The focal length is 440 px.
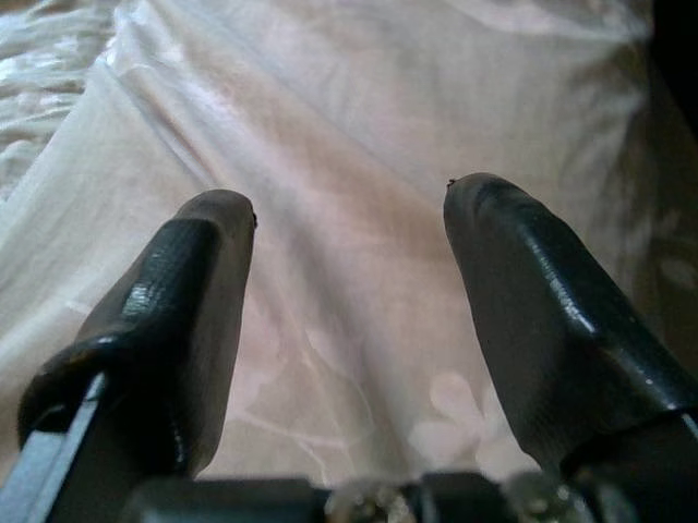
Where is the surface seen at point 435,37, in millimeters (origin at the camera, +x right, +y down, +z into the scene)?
(51, -121, 245)

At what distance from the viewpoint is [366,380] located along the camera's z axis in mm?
171

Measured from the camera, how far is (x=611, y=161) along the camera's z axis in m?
0.206

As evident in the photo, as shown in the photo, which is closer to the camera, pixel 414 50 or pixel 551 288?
pixel 551 288

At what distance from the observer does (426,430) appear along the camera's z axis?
0.161 meters

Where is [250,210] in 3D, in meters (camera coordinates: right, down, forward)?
(-0.022, -0.010, 0.104)

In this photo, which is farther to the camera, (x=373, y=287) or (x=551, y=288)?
(x=373, y=287)

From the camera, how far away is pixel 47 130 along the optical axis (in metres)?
0.432

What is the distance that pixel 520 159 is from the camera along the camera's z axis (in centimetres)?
20.7

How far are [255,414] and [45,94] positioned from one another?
453mm

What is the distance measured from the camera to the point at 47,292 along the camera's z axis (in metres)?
0.214

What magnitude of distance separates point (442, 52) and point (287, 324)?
16.9 centimetres

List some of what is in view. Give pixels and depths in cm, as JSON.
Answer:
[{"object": "quilt", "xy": [360, 98], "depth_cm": 23.6}]

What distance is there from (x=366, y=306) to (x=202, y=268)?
0.413 ft

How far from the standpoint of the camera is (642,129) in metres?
0.217

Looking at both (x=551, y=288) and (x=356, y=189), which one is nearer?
(x=551, y=288)

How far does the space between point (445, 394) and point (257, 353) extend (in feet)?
0.253

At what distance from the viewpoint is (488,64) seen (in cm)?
23.1
